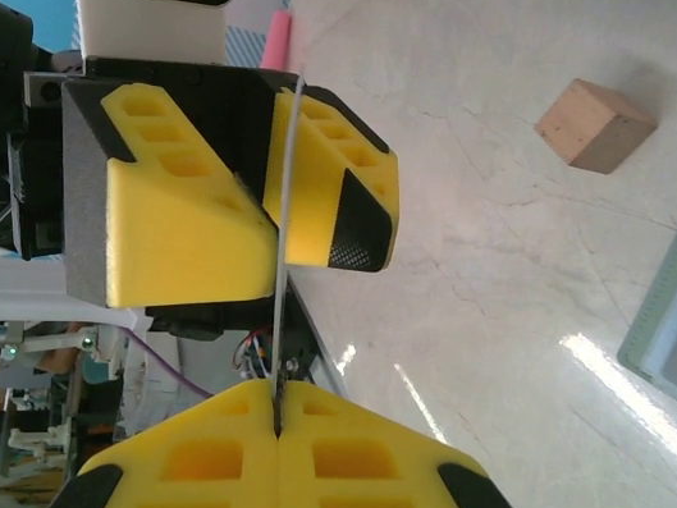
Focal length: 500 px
how wide the wooden block at (593,126) is?
4.1 cm

